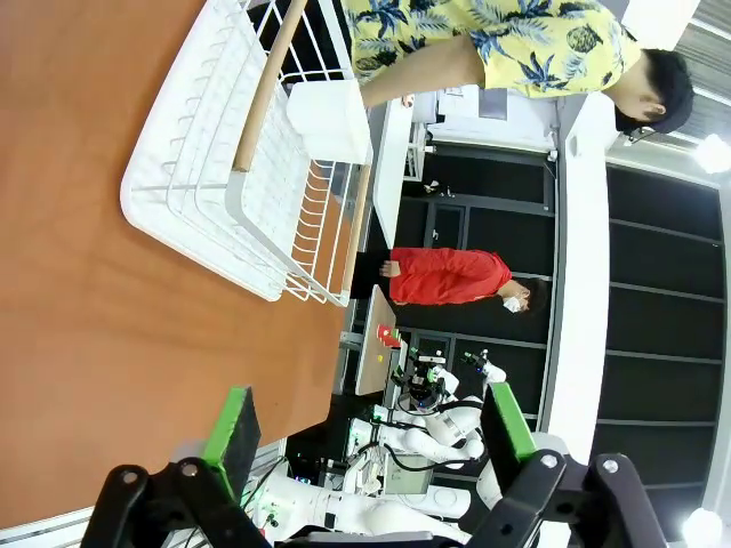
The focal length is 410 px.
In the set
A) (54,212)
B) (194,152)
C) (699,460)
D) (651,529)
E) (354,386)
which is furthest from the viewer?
(699,460)

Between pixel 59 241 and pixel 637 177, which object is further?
pixel 637 177

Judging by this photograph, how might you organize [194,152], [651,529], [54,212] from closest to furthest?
[651,529]
[54,212]
[194,152]

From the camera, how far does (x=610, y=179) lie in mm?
3634

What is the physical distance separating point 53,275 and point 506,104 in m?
4.01

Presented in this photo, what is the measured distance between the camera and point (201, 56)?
0.41m

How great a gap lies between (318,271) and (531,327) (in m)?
3.05

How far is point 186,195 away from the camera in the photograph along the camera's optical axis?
0.44 meters

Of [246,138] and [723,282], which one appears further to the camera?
[723,282]

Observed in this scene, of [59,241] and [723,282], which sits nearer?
[59,241]

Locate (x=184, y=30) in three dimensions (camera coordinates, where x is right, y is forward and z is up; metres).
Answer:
(-0.200, 0.370, 0.277)

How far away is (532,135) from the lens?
12.426 feet

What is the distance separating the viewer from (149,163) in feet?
1.21

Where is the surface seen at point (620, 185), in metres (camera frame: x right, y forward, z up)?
(2.610, 3.600, 0.967)

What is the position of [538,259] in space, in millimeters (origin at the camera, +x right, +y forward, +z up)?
(1668, 3751, 197)

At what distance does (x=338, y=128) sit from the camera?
0.56m

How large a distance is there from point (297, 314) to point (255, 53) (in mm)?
533

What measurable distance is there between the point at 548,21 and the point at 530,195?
136.74 inches

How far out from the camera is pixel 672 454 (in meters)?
2.95

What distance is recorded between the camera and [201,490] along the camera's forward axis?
3.58 inches

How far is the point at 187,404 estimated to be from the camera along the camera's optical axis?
19.08 inches

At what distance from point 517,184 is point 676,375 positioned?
8.266 feet

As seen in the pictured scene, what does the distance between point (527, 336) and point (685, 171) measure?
258.9cm
